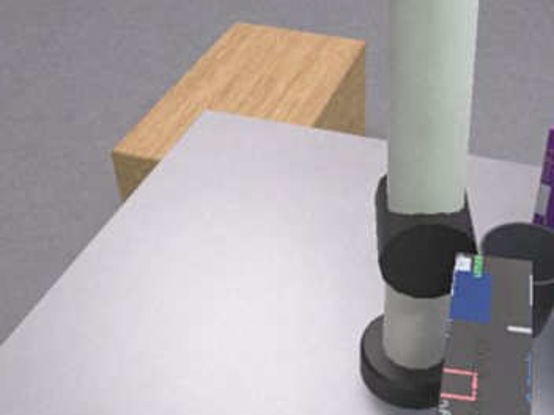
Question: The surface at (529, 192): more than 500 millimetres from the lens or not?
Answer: yes

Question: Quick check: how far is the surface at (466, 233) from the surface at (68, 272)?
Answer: approximately 476 millimetres

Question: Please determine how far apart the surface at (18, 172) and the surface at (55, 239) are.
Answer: approximately 347 millimetres

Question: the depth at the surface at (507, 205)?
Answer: approximately 943 millimetres

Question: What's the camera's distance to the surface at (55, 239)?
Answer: approximately 2115 millimetres

